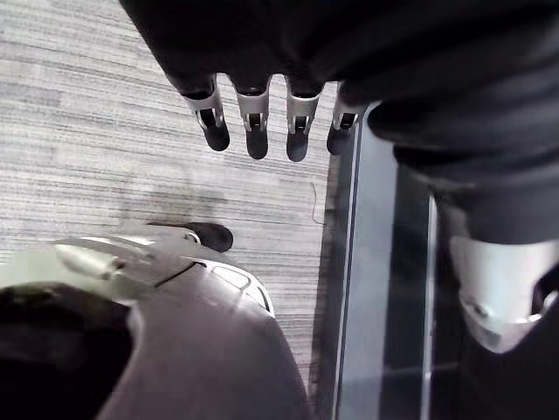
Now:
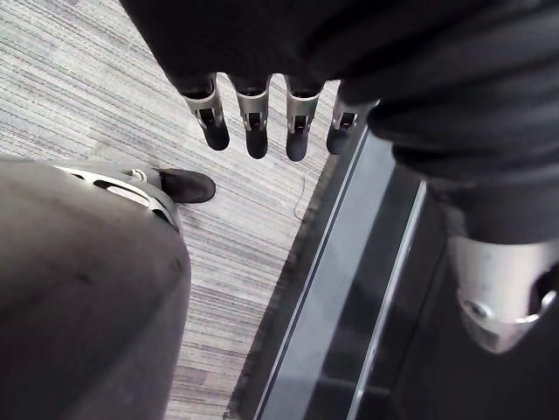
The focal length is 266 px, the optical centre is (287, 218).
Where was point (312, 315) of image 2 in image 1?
[358, 315]
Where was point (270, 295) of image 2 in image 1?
[314, 303]
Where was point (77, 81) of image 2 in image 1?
[84, 172]
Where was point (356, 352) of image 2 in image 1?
[413, 336]
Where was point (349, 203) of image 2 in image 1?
[363, 198]
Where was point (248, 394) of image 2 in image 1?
[322, 399]
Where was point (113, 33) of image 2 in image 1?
[99, 117]
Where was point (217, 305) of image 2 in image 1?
hidden
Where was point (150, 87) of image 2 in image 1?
[147, 153]
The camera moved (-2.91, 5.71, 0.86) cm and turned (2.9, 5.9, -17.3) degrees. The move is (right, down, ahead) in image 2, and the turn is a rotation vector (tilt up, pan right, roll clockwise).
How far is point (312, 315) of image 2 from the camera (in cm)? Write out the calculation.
Same point in image 1: (358, 315)
Lens distortion: small
Without the rotation = (358, 315) rotated by (-2.9, -5.9, 17.3) degrees = (297, 342)
Disparity in y = 342 - 315 = 27 px
Pixels from centre = 342 - 218 = 124 px
Depth = (focal length * move down - pixels from centre * move ahead) / disparity = (266 * 5.71 - 124 * 0.86) / 27 = (1518.86 - 106.64) / 27 = 1412.22 / 27 = 52.3 cm
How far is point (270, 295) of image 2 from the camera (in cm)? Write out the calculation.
Same point in image 1: (314, 303)
Lens distortion: small
Without the rotation = (314, 303) rotated by (-2.9, -5.9, 17.3) degrees = (258, 318)
Disparity in y = 318 - 295 = 23 px
Pixels from centre = 318 - 218 = 100 px
Depth = (focal length * move down - pixels from centre * move ahead) / disparity = (266 * 5.71 - 100 * 0.86) / 23 = (1518.86 - 86) / 23 = 1432.86 / 23 = 62.3 cm
